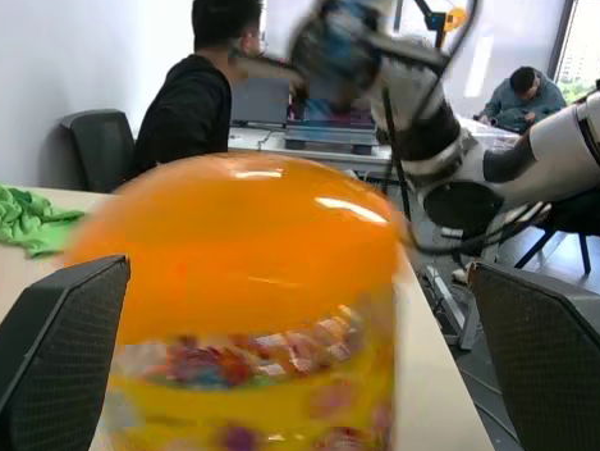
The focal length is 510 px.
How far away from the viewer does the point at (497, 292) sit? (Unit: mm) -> 97 mm
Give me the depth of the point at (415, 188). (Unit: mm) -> 447 mm
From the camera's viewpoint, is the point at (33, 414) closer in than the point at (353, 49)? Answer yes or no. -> yes
